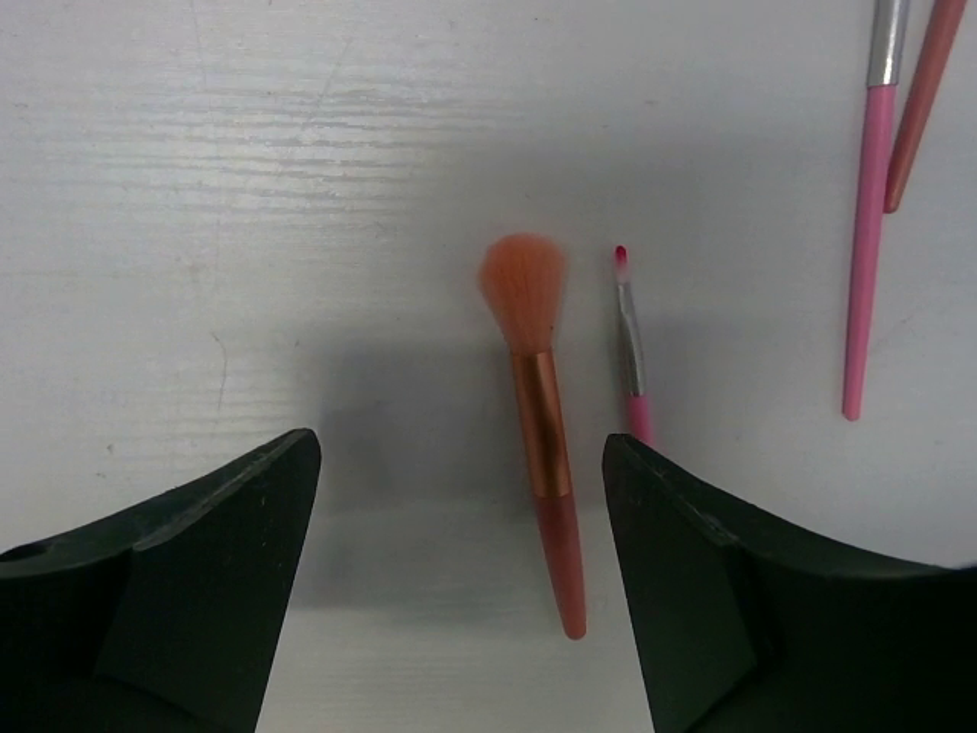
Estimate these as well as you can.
> To carry the pink brush near (632, 359) over to the coral pencil near (921, 90), should the arm head toward the right side of the frame?
yes
> If the gripper closed right now aiming at the pink silver-collared wand near (880, 115), on which side of the pink silver-collared wand near (880, 115), from the camera's view, would the gripper close, right or left?
left
> Would a leftward swipe starting at the pink brush near (632, 359), as seen by the camera, head toward the pink silver-collared wand near (880, 115)?
no
> To centre the coral pencil near (921, 90) in the photo, should the coral pencil near (921, 90) be slid right or left, as seen from the camera?
left
